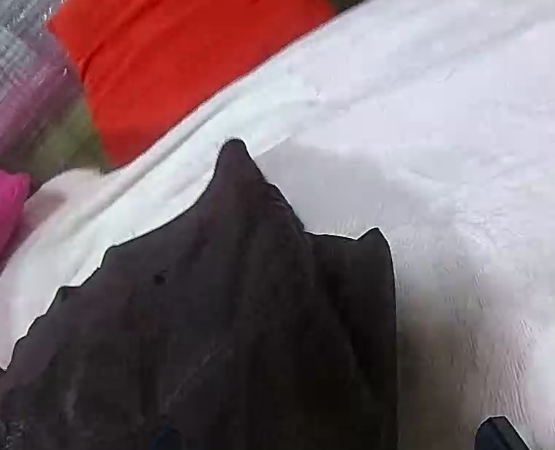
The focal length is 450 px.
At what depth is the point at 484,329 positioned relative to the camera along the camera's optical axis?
167 mm

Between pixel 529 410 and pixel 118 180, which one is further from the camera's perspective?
pixel 118 180

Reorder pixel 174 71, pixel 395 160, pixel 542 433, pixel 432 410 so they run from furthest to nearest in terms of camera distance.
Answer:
pixel 174 71
pixel 395 160
pixel 432 410
pixel 542 433

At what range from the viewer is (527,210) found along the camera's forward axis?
0.185m

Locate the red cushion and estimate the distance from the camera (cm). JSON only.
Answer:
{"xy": [184, 1], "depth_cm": 55.5}

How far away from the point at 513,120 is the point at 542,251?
0.088 m

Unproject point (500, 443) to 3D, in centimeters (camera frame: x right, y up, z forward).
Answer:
(5.0, -4.8, 8.3)

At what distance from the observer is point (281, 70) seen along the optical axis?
0.439 metres

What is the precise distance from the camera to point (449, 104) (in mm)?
258

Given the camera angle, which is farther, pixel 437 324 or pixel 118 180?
pixel 118 180

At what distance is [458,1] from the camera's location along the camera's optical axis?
0.333 m

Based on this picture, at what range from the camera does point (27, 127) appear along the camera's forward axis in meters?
0.871

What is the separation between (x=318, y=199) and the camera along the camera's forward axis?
0.280 metres

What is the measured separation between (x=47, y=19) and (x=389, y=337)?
821 millimetres

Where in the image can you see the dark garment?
(241, 404)

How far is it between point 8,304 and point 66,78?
0.502 meters

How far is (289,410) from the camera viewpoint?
0.165 meters

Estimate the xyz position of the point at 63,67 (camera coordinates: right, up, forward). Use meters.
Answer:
(-0.417, 0.320, 0.776)

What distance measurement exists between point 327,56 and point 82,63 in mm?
458
